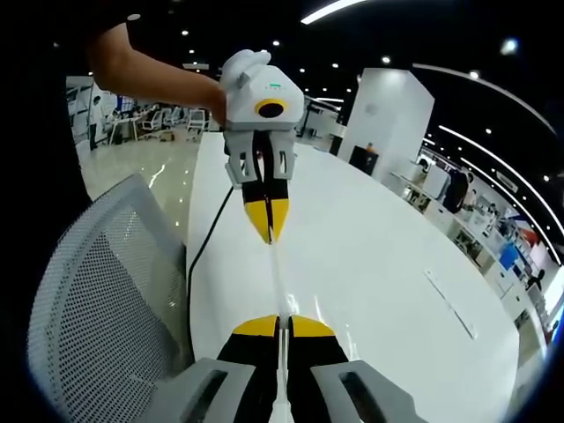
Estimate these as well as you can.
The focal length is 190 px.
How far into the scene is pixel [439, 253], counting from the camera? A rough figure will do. 56 centimetres.
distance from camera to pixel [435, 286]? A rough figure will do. 38 centimetres.
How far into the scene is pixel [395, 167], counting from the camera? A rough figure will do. 242 centimetres.
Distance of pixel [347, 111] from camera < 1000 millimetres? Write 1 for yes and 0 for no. 0
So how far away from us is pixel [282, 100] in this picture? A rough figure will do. 14 centimetres.
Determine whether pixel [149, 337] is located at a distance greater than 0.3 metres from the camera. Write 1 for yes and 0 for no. 0
